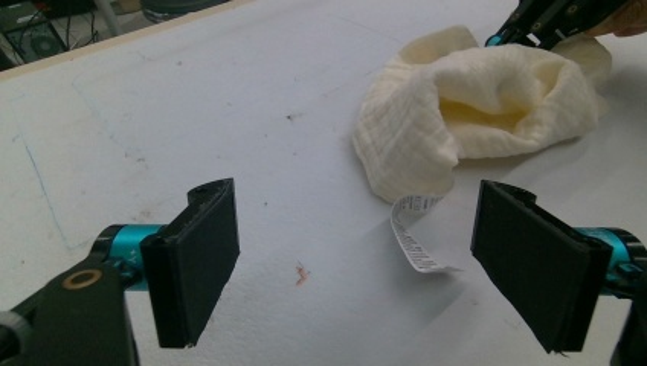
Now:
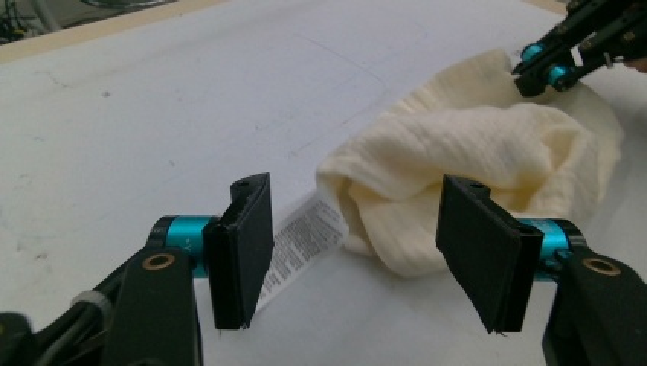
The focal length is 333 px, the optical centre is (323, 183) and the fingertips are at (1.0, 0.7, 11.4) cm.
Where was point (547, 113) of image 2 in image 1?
[531, 51]
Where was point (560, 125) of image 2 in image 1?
[546, 60]
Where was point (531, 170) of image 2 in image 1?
[519, 98]
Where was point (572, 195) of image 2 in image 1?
[553, 122]
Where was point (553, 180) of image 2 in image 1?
[536, 110]
